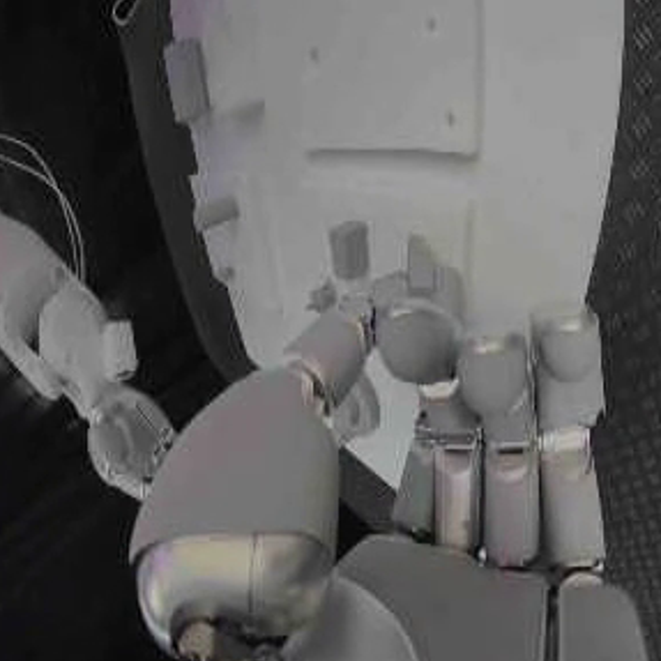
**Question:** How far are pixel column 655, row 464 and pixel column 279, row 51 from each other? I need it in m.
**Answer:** 0.272 meters

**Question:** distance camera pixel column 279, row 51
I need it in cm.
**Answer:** 16.9 centimeters

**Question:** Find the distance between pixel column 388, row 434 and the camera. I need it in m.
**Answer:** 0.239 meters

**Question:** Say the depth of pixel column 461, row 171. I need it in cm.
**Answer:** 11.8 centimeters

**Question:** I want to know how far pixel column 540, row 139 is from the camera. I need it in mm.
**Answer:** 89 millimeters

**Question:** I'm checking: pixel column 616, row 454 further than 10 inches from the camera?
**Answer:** no

